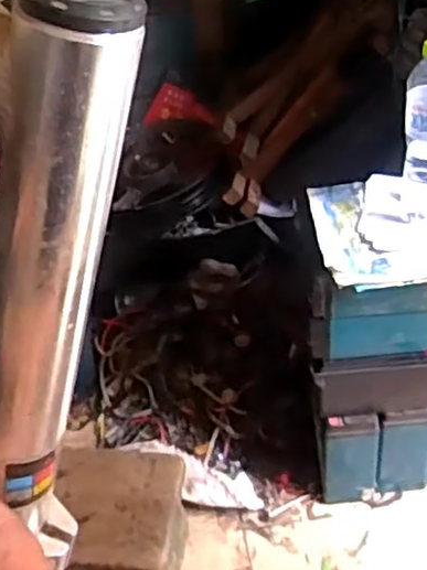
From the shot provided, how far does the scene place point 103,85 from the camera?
0.200 m

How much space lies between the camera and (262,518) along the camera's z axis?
1120 millimetres

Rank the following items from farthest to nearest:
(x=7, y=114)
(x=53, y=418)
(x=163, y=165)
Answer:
(x=163, y=165) → (x=53, y=418) → (x=7, y=114)

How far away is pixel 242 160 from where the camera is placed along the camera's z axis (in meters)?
1.221

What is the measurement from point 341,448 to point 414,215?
0.349 m

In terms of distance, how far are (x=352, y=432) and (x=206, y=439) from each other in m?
0.253

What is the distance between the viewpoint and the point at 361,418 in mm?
1026

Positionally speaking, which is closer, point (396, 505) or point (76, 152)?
point (76, 152)

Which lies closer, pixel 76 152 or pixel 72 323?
pixel 76 152

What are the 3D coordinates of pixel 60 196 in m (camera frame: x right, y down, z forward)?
(-0.045, -0.026, 0.220)

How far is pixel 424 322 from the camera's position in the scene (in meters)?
0.925

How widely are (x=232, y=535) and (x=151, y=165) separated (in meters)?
0.603

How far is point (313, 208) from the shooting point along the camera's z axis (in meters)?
0.950

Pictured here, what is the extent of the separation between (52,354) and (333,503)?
0.938 meters

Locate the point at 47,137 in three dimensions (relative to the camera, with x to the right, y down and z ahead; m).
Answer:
(-0.046, -0.042, 0.207)

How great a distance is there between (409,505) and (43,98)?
1.058 metres

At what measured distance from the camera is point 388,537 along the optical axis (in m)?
1.097

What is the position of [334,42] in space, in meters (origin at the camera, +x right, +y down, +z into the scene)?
(0.190, -0.380, 1.117)

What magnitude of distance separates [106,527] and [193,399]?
0.311 metres

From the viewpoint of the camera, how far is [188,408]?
1222 mm

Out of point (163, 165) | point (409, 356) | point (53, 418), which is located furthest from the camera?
point (163, 165)

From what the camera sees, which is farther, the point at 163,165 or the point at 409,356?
the point at 163,165

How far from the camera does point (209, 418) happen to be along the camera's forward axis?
46.51 inches
